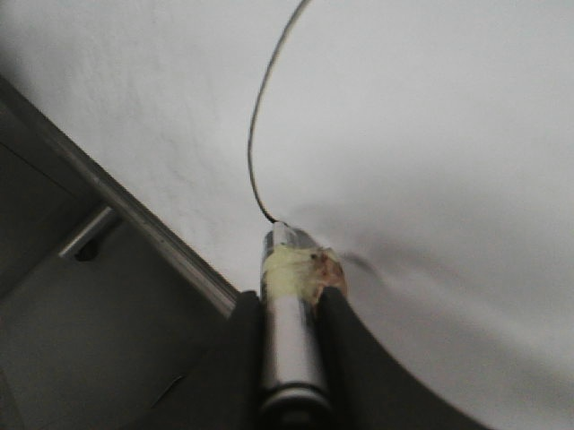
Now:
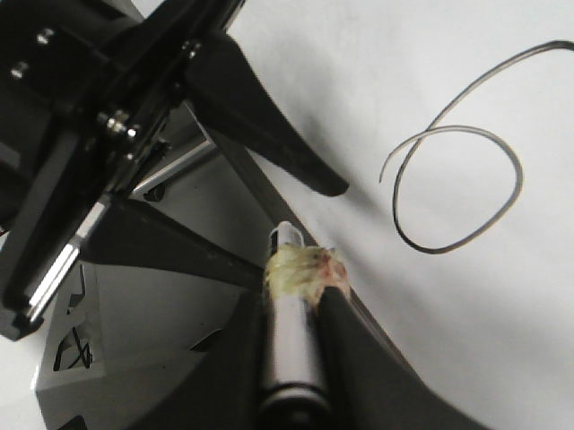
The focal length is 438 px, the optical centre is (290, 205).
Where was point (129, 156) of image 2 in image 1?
moved
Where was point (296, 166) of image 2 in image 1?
moved
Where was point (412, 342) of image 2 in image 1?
hidden
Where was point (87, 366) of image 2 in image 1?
out of view
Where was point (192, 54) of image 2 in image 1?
out of view
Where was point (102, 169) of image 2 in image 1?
moved
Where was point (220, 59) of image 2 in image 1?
moved
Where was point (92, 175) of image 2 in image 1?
moved
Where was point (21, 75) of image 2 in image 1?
out of view
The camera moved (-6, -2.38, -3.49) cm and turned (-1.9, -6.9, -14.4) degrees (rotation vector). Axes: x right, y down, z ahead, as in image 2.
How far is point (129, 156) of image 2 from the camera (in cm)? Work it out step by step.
In image 1: it moved, so can't triangulate
Depth ≈ 15.7 cm
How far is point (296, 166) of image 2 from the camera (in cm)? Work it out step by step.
In image 1: it moved, so can't triangulate
Depth ≈ 18.7 cm
